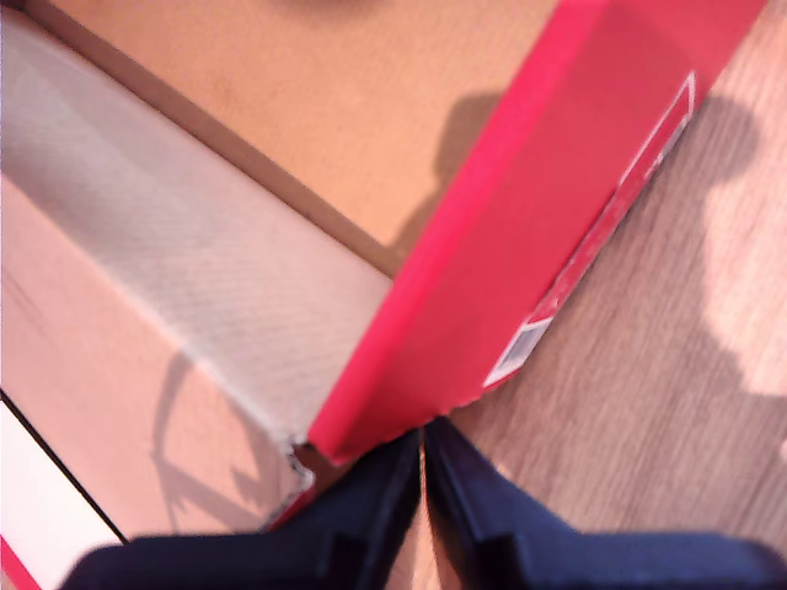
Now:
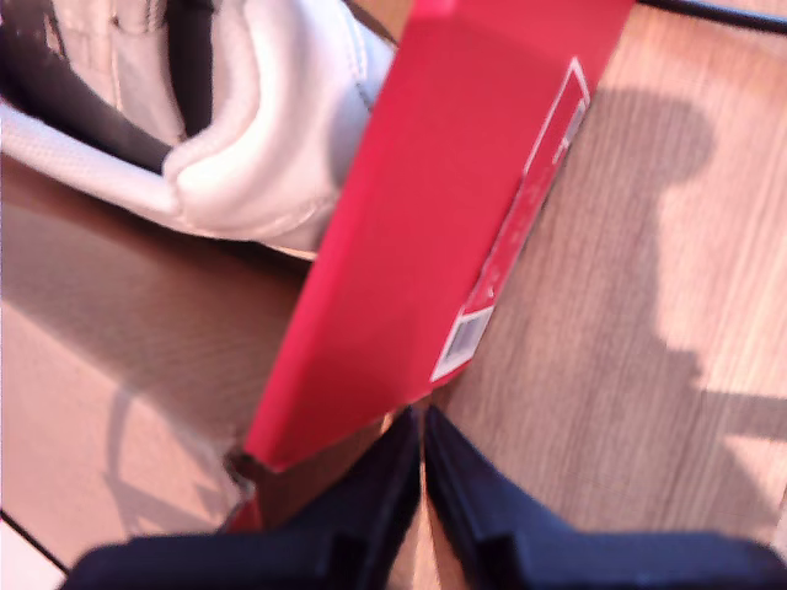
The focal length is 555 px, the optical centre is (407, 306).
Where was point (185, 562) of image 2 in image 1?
on the gripper
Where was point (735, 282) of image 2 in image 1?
out of view
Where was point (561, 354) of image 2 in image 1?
[647, 349]
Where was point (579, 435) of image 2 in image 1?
[657, 435]
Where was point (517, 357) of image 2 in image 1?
[598, 347]
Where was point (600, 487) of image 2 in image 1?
[673, 489]
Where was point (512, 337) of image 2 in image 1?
[596, 327]
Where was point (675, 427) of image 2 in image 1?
[764, 436]
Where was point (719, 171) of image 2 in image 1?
out of view
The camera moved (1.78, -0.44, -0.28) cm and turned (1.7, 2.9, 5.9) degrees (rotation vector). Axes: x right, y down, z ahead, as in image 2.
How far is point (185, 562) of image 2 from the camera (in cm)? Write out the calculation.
In image 1: it moves with the camera, so can't triangulate
Depth ≈ 5.5 cm
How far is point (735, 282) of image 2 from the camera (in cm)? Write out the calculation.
In image 1: out of view, so can't triangulate
Depth ≈ 16.4 cm
